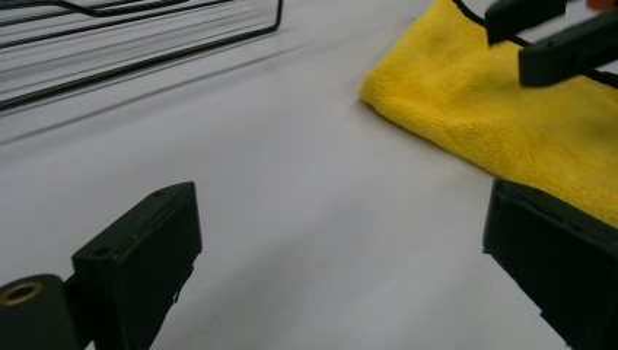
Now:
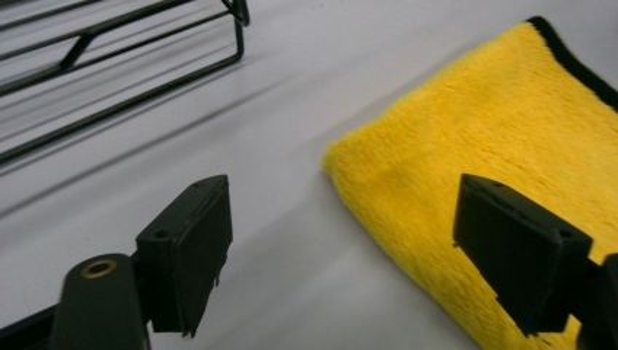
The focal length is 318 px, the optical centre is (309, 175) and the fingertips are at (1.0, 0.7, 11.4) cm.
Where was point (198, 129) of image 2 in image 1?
[251, 67]
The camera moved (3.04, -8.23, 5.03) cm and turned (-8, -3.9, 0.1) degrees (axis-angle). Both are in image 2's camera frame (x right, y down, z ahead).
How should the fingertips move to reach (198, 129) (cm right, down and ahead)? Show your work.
In image 1: (251, 67)
Lens distortion: small
Without the rotation = (251, 67) rotated by (8, 3.9, -0.1) degrees = (270, 16)
Shift in y = 16 − 129 = -113 px
Pixels from centre = 16 − 175 = -159 px
Depth = (focal length × move down − pixels from centre × move ahead) ÷ shift = (318 × (-8.23) − (-159) × 5.03) ÷ (-113) = (-2617.14 − (-799.77)) ÷ (-113) = -1817.37 ÷ (-113) = 16.1 cm
Right of the camera = (x − centre x) × depth ÷ focal length = (198 − 309) × 16.1 ÷ 318 = -5.6 cm
Down from the camera = (y − centre y) × depth ÷ focal length = (129 − 175) × 16.1 ÷ 318 = -2.3 cm
From the fingertips = (right, down, depth) − fingertips = (-5.6, -2.3, 16.1) − (1.0, 0.7, 11.4) = (-6.6, -3.0, 4.7) cm
Would the fingertips close on that exact spot? no
